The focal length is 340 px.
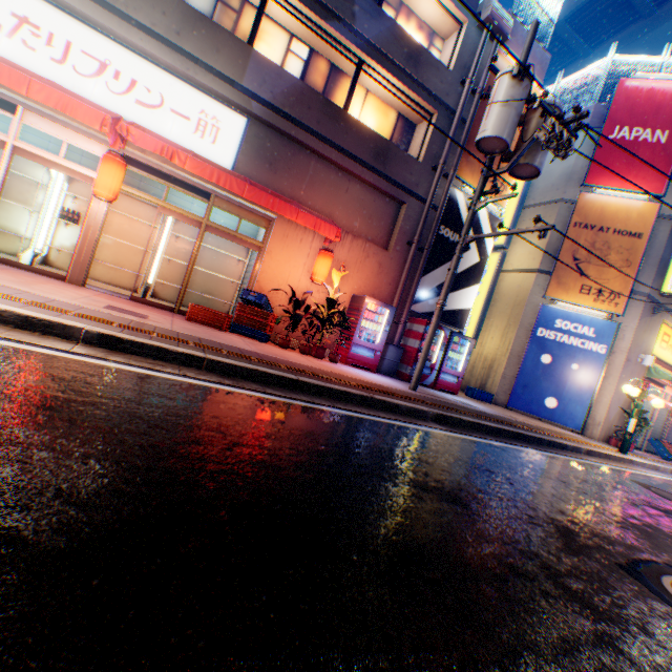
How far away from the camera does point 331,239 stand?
9.29 meters

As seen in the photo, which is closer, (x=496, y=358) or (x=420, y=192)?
(x=420, y=192)

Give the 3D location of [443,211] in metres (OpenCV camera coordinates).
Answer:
(3.55, -4.11, 11.09)

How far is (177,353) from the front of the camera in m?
4.33

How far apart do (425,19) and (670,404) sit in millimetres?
18966

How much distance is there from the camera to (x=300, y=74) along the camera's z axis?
9703 mm

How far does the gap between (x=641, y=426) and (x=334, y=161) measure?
14.5 metres

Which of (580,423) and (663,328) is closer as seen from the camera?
(580,423)

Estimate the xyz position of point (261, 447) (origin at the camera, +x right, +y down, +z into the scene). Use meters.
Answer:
(-0.60, 0.91, 2.74)

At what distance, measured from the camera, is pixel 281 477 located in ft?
7.74

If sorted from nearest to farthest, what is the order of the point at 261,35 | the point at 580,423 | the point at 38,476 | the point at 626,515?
the point at 38,476 → the point at 626,515 → the point at 261,35 → the point at 580,423

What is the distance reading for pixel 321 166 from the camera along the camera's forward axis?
31.6 feet

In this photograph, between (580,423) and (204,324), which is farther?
(580,423)

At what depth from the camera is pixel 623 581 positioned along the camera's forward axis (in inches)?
98.3

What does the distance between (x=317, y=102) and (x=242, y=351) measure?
288 inches

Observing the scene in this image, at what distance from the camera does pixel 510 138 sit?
765 cm

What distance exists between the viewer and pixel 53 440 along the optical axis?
191cm

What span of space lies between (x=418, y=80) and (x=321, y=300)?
7306mm

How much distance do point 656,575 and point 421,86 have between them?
12158 mm

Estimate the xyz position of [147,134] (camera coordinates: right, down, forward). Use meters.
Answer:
(-3.80, -4.06, 6.78)

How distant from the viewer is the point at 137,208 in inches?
365

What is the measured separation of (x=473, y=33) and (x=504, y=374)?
39.1ft

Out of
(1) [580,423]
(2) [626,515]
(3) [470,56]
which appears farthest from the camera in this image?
(1) [580,423]
